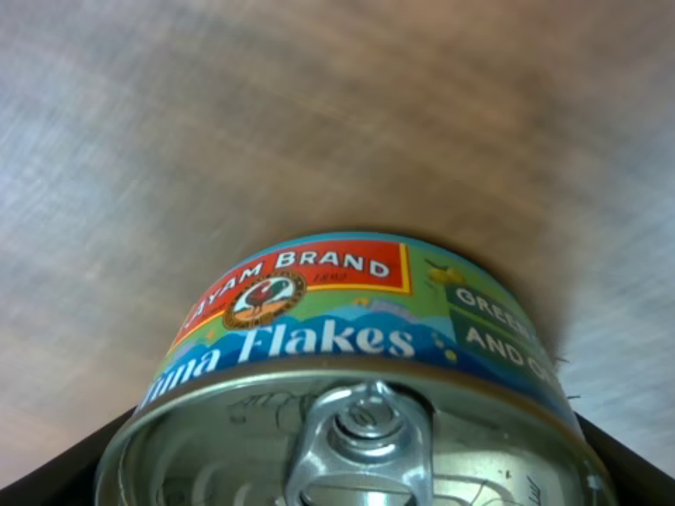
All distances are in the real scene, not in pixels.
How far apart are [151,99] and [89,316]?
0.058 meters

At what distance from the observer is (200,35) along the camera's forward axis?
69 mm

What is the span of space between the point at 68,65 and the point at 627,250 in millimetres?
97

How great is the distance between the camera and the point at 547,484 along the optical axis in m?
0.064

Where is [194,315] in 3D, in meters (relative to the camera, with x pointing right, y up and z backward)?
(-0.024, -0.011, -0.078)

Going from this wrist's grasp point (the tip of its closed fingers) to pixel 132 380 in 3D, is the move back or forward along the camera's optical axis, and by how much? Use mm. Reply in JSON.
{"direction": "forward", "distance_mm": 23}

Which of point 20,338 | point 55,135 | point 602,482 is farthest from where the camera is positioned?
point 20,338

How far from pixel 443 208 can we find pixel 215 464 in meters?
0.054

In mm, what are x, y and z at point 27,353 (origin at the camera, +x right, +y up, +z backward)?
(-80, -26, -120)

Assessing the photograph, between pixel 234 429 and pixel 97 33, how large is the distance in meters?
0.064

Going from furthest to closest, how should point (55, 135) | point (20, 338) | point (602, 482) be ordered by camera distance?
point (20, 338) > point (55, 135) > point (602, 482)

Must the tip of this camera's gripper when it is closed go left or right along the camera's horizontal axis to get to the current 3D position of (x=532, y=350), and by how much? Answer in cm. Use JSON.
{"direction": "right", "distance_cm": 2.7}

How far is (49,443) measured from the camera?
14.3cm

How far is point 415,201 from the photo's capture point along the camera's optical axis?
76mm

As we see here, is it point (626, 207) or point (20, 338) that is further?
point (20, 338)

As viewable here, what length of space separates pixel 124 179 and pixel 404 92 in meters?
0.054

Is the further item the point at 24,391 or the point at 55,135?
the point at 24,391

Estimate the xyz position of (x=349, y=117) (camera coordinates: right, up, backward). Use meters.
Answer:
(0.002, 0.021, -0.071)

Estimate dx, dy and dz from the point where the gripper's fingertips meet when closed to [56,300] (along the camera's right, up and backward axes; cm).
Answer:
(-6.8, 2.4, -1.2)

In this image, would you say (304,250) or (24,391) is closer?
(304,250)

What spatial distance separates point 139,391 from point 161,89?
0.080 metres

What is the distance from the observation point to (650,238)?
0.072 meters

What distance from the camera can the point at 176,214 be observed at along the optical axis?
0.286 feet

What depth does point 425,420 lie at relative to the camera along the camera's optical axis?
0.060 m

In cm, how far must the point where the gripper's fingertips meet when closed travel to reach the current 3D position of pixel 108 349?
6.2

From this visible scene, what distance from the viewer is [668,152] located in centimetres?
6.4

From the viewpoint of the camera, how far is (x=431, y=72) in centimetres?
6.5
